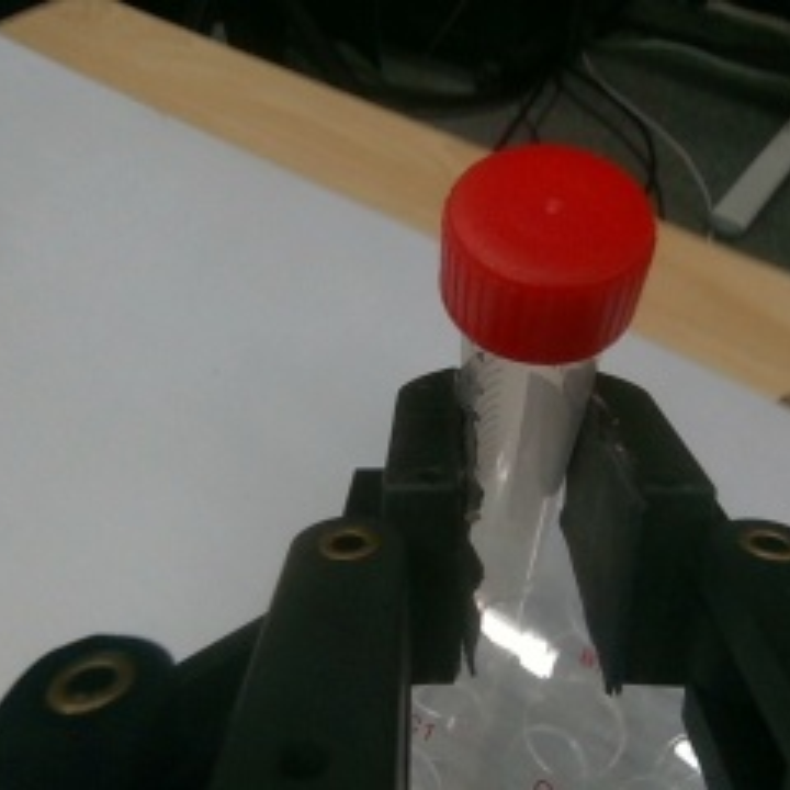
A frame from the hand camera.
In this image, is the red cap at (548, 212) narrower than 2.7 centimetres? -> yes
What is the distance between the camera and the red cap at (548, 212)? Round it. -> approximately 6 centimetres
